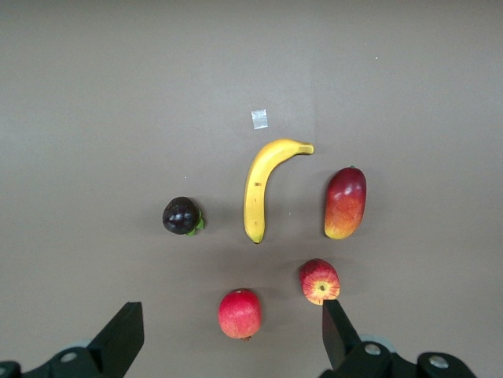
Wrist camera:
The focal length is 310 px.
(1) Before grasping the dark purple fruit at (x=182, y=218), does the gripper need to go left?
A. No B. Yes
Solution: B.
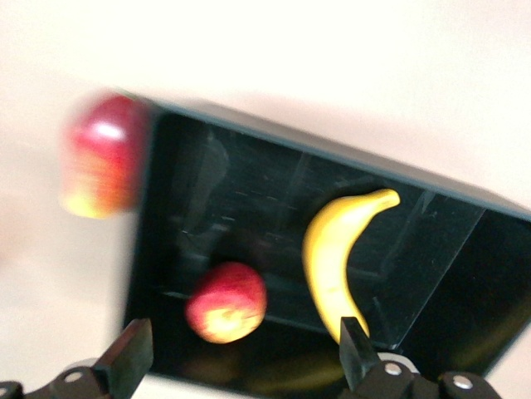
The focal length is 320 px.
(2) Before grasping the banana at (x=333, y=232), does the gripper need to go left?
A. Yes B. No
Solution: B.
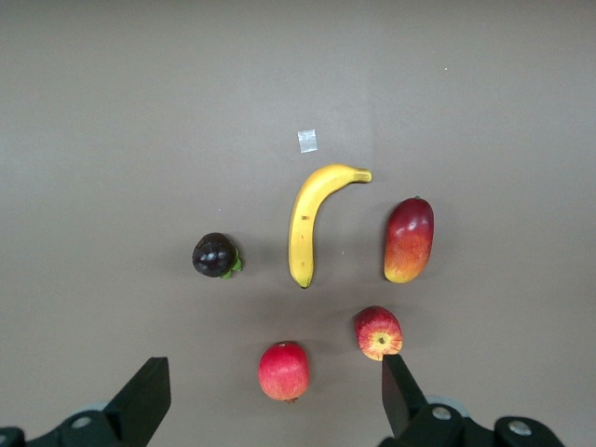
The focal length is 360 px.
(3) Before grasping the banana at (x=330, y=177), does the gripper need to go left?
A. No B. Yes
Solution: A.
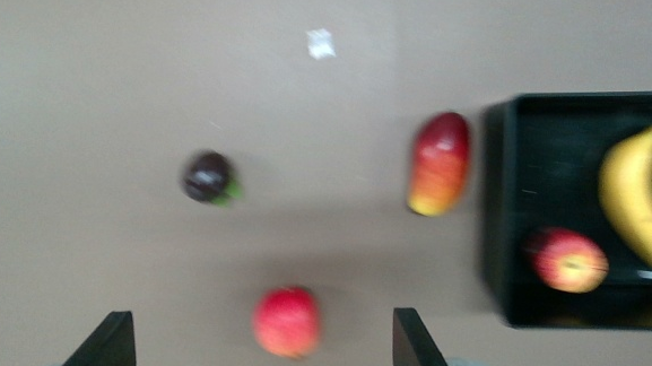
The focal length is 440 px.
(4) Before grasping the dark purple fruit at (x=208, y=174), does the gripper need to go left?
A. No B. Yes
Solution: B.
